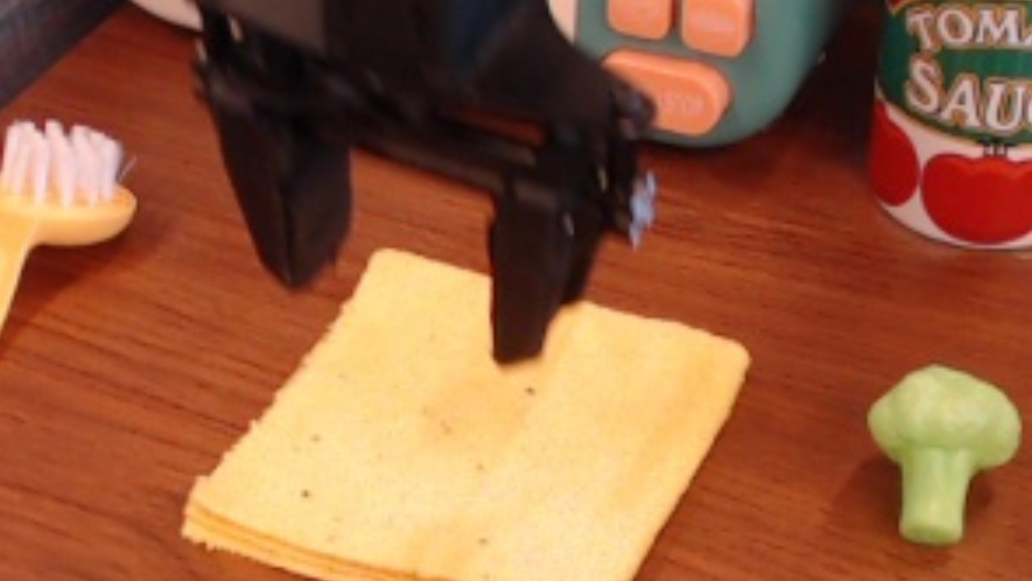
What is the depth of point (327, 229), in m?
0.472
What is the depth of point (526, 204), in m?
0.413
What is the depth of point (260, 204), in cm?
45.1
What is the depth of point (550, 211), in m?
0.412
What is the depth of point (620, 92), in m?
0.406
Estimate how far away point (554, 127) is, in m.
0.417
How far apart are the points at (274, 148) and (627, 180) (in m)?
0.076
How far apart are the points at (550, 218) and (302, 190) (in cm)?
6.9
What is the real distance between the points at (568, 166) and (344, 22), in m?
0.051
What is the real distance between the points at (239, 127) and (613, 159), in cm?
8.1
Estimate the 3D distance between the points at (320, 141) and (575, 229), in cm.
6.9
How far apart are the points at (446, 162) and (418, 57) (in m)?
0.029
